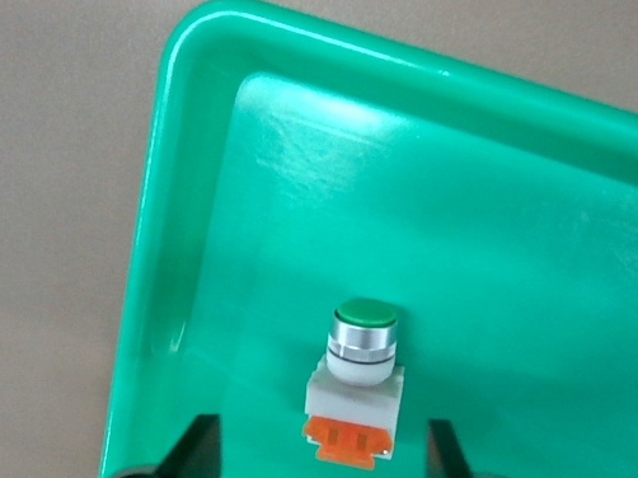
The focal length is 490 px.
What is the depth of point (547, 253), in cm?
19.2
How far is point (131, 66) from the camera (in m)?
0.200
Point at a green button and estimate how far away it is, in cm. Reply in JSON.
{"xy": [359, 312], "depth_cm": 20.0}
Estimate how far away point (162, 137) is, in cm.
17.8
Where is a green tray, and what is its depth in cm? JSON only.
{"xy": [557, 240], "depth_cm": 19.0}
